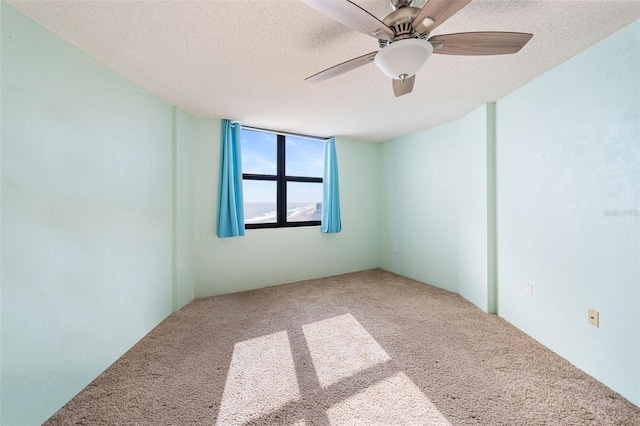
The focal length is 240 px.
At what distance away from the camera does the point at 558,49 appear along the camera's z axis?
1.53 metres

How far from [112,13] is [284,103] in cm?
132

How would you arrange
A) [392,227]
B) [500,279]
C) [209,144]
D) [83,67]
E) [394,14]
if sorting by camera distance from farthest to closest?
[392,227] > [209,144] > [500,279] > [83,67] > [394,14]

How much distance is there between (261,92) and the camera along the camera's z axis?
2111 mm

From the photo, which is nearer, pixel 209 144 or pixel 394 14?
pixel 394 14

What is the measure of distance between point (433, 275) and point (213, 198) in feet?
9.86

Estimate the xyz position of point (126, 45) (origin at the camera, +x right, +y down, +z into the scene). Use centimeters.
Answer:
(-118, -103, 148)

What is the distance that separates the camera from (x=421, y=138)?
11.0 feet

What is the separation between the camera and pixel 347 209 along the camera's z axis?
12.6ft

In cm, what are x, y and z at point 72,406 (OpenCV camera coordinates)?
(-137, 107, 134)

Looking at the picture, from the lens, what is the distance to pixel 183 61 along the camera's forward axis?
1.65 metres

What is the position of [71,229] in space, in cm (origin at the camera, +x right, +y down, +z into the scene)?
(-147, 10, 143)

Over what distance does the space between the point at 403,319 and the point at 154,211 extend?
8.23 feet

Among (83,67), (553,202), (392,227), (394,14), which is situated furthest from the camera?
(392,227)

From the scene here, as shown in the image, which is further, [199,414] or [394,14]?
[199,414]

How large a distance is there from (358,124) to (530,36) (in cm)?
204

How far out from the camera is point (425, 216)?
11.0ft

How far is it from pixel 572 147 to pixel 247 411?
8.61 ft

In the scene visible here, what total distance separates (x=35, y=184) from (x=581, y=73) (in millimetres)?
3272

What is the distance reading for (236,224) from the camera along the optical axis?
2.90 m

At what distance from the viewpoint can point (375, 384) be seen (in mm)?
1474

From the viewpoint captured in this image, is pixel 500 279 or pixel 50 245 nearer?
pixel 50 245

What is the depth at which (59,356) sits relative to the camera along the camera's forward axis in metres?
1.34
